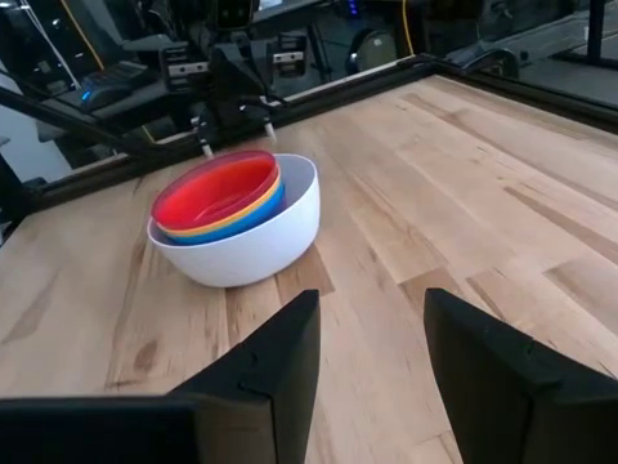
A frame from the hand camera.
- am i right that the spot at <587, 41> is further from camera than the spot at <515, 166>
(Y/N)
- Y
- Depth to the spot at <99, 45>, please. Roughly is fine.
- approx. 3.06m
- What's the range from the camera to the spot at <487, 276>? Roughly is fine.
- approx. 0.29m
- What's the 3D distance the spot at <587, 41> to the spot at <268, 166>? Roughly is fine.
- approx. 3.76m
